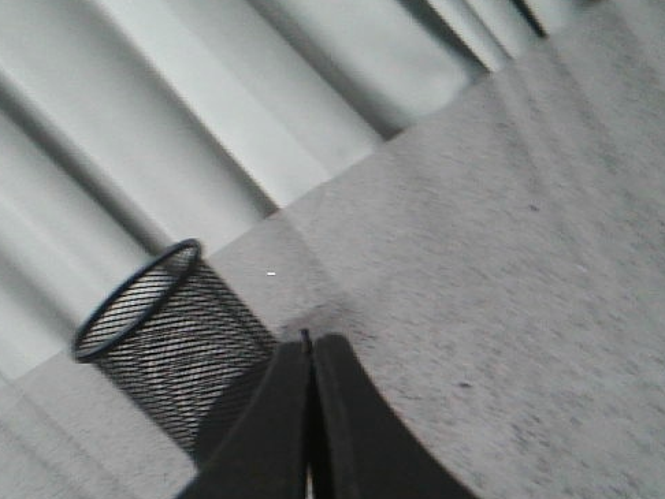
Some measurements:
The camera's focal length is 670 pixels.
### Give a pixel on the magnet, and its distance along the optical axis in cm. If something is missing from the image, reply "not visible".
not visible

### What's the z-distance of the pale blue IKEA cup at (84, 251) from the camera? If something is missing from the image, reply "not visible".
not visible

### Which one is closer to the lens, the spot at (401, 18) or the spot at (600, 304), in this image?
the spot at (600, 304)

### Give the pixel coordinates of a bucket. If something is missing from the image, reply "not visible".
(166, 336)

